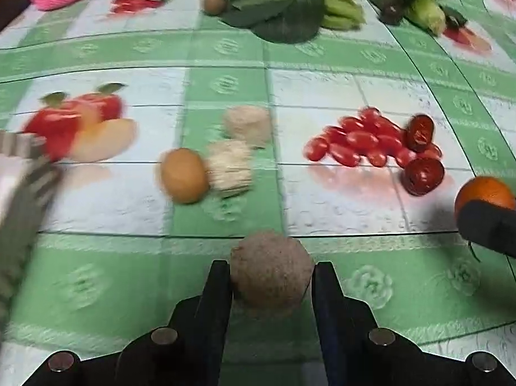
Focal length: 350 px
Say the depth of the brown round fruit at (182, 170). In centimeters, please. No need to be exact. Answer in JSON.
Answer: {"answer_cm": 16}
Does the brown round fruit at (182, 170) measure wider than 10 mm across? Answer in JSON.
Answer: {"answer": true}
